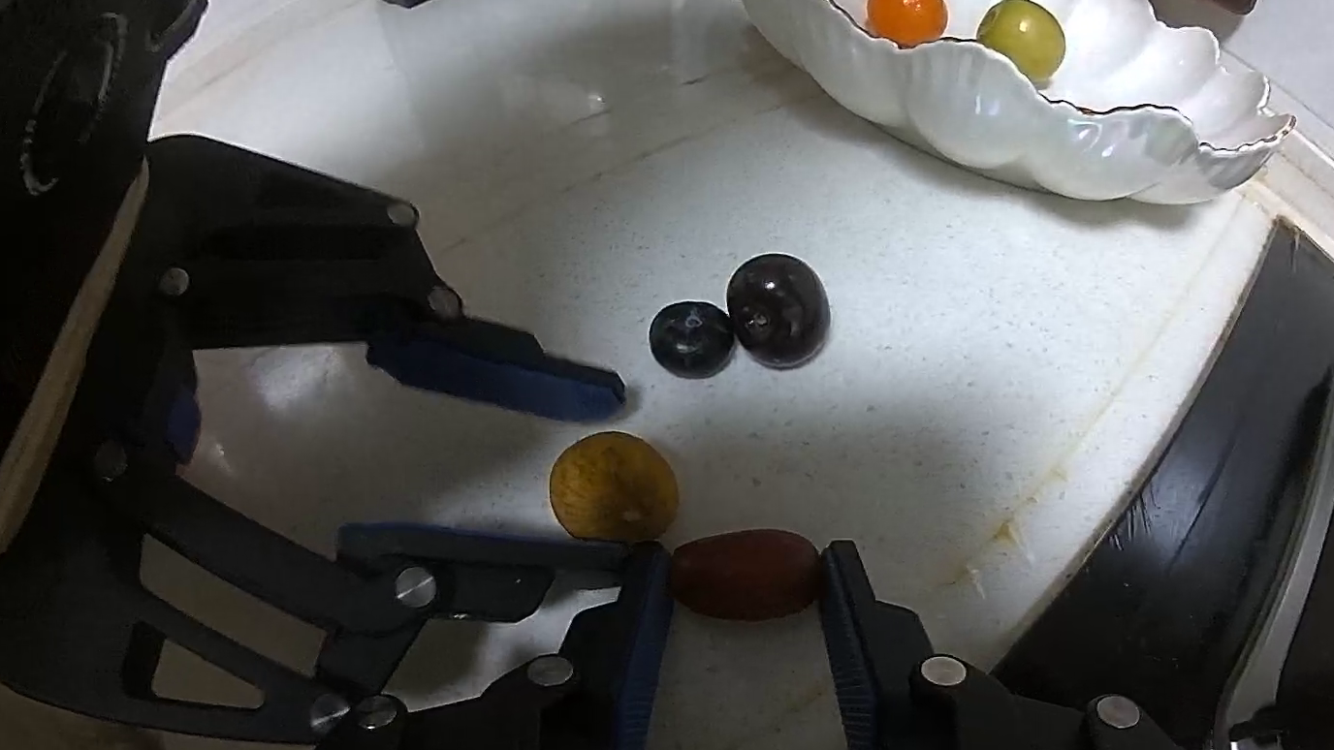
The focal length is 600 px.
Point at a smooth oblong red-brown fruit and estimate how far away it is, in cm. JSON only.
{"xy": [748, 577], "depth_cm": 11.4}
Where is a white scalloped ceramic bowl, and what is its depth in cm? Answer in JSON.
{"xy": [1142, 112], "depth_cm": 13.1}
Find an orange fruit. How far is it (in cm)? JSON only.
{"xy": [905, 13], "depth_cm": 26.4}
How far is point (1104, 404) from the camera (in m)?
0.156
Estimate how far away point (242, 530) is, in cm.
6.8
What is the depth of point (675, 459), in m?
0.146
